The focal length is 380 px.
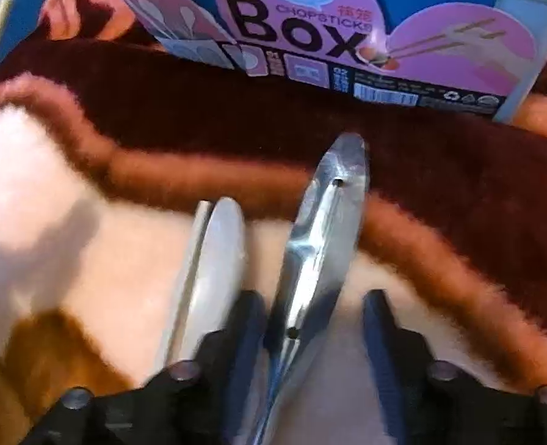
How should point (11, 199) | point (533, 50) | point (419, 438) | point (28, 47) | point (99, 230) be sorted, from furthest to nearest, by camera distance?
point (28, 47), point (11, 199), point (99, 230), point (533, 50), point (419, 438)

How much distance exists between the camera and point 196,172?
5.88 inches

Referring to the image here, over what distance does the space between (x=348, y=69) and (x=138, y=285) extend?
4.63 inches

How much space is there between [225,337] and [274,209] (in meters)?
0.057

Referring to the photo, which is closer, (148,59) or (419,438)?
(419,438)

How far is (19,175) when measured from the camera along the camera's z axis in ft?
0.601

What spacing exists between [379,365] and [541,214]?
86 millimetres

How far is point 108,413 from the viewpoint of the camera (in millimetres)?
72

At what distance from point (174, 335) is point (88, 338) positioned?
0.046m

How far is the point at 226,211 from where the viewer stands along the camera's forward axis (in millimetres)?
137

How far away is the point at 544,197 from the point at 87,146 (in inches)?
8.16

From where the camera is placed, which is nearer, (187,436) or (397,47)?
(187,436)

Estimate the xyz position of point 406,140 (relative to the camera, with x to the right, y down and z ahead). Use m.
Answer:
(0.051, -0.031, 0.135)

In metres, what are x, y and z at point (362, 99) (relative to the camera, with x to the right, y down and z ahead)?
(0.037, -0.051, 0.148)

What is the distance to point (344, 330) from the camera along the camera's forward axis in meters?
0.119

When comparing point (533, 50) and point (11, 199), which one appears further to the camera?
point (11, 199)

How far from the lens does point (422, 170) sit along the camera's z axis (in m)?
0.130

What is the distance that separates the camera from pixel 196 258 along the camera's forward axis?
0.139 metres

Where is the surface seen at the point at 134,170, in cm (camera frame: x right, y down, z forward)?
(-6.3, -2.3, 15.9)

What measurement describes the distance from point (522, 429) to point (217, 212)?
119mm

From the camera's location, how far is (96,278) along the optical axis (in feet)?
0.490

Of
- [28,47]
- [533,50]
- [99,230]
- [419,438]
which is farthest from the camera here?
[28,47]

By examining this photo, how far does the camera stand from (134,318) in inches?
5.49
